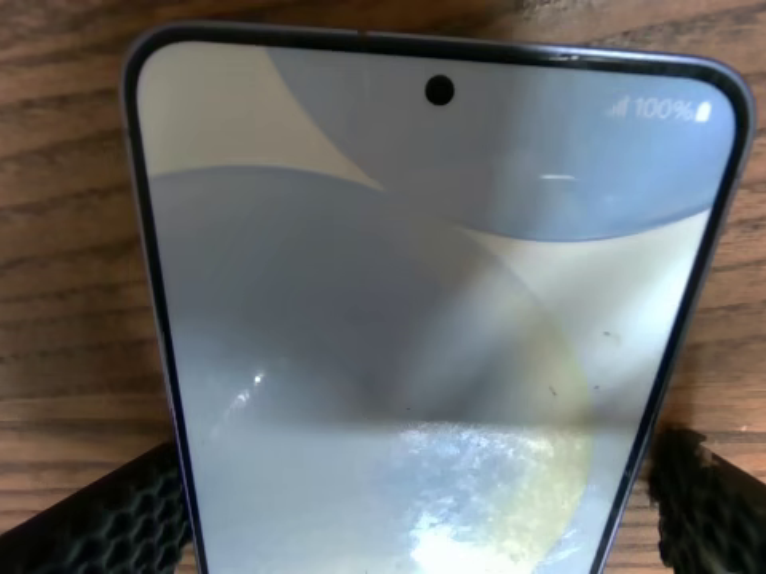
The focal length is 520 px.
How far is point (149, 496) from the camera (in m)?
0.080
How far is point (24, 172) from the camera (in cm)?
7.3
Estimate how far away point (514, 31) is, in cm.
6.5
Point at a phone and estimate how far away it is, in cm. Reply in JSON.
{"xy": [434, 201], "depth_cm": 6.9}
